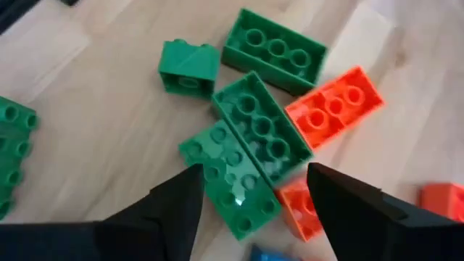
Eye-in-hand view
If this photo were printed and then turned round through a full circle, which side would the orange-red block @ (335, 106) be on, right or left?

right

In the camera's image, would moving the long green block @ (262, 130) straight to the left head it toward the orange-red block @ (335, 106)?

no

